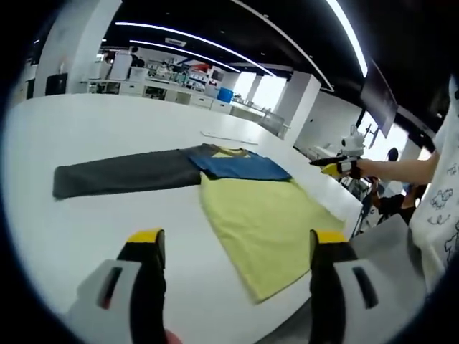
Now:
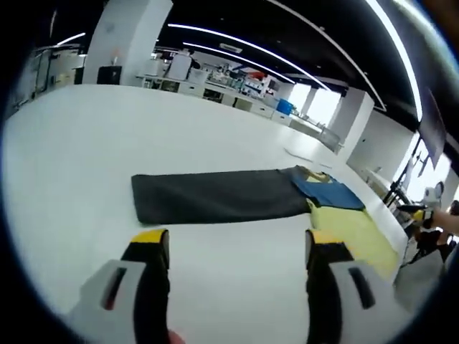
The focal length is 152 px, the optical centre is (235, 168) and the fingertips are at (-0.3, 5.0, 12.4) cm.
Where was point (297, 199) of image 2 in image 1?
[189, 172]
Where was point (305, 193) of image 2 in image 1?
[201, 166]
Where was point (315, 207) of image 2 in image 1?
[208, 179]
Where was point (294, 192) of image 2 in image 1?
[189, 166]
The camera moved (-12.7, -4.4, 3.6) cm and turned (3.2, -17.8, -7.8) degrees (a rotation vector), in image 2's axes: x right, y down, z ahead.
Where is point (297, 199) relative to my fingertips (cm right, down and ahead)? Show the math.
Same point in image 1: (189, 172)
Lens distortion: too large to triangulate
Estimated depth ≈ 29.1 cm
Right of the camera ≈ 12.9 cm
Down from the camera ≈ 6.5 cm
Offset = (right, down, depth) - fingertips = (12.9, 6.5, 29.1) - (-0.3, 5.0, 12.4) = (13.2, 1.5, 16.7) cm
Would closing now pinch that exact spot? no
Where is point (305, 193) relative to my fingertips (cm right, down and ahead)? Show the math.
Same point in image 1: (201, 166)
Lens distortion: too large to triangulate
Estimated depth ≈ 31.4 cm
Right of the camera ≈ 15.8 cm
Down from the camera ≈ 5.6 cm
Offset = (right, down, depth) - fingertips = (15.8, 5.6, 31.4) - (-0.3, 5.0, 12.4) = (16.1, 0.6, 19.0) cm
Would closing now pinch that exact spot? no
